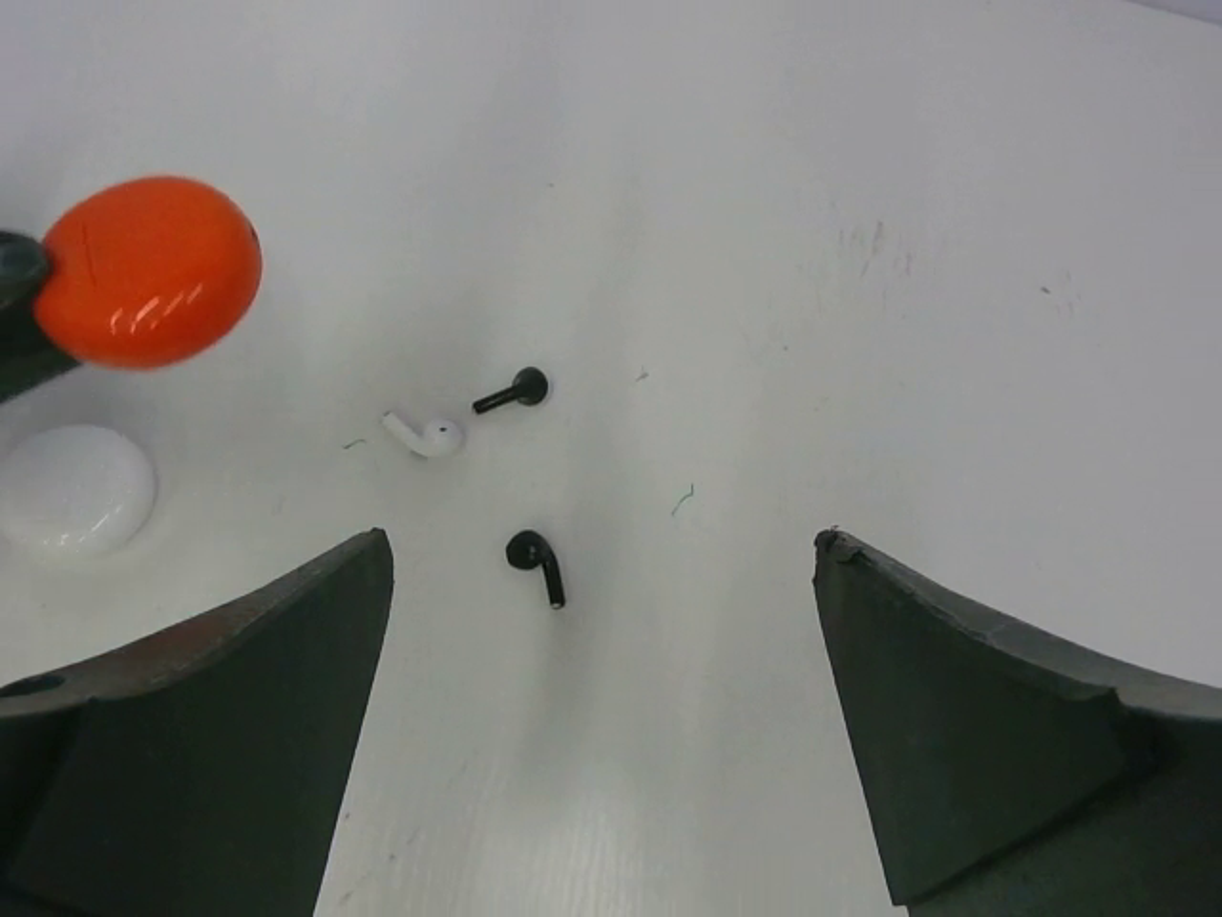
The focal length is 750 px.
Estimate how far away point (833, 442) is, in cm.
33.5
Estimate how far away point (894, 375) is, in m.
0.353
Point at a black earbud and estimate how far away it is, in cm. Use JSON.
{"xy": [527, 553], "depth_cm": 28.6}
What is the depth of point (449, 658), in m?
0.276
